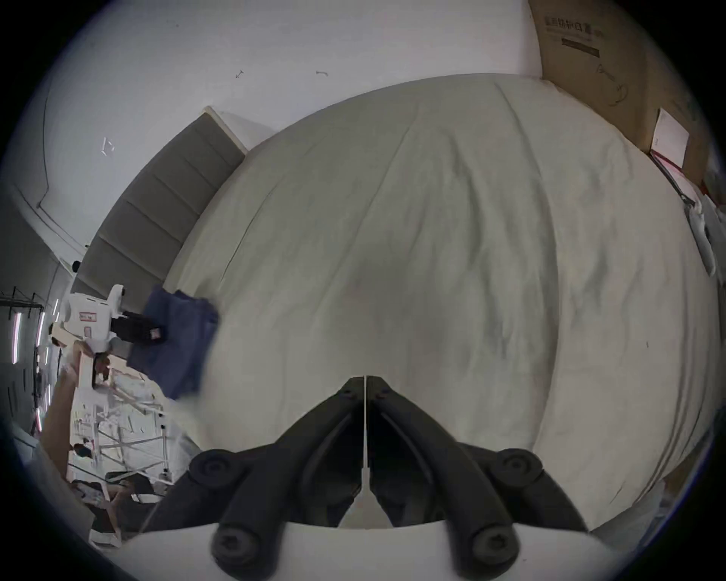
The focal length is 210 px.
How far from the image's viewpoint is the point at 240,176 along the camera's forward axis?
2.142ft

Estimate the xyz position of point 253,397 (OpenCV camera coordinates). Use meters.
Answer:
(-0.126, 0.123, 0.208)

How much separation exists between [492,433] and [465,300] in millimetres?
111

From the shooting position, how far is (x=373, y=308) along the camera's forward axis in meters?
0.201

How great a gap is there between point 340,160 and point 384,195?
0.174 metres

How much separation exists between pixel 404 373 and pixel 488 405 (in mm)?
73

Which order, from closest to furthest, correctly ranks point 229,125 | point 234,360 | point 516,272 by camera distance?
1. point 516,272
2. point 234,360
3. point 229,125

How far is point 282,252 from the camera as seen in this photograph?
0.972ft

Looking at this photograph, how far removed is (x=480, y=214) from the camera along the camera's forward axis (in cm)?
19.9

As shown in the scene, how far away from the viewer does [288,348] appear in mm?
219

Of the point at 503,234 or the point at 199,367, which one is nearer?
the point at 503,234

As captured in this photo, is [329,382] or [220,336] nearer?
[329,382]

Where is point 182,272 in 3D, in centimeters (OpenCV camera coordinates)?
(-53.2, -5.5, 48.7)

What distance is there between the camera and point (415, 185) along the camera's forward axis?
25.4 cm

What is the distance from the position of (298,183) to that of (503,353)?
1.424 feet

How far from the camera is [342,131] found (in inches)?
17.78

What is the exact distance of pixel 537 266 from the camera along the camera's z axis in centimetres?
15.4

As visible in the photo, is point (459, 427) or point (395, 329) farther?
point (395, 329)

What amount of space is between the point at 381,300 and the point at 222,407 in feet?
0.834

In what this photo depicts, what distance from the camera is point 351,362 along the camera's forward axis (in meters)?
0.187

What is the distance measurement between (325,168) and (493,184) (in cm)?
30.0

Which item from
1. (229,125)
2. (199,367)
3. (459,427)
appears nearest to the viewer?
(459,427)

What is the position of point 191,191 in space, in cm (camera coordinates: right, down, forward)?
(-73.0, -42.3, 65.6)
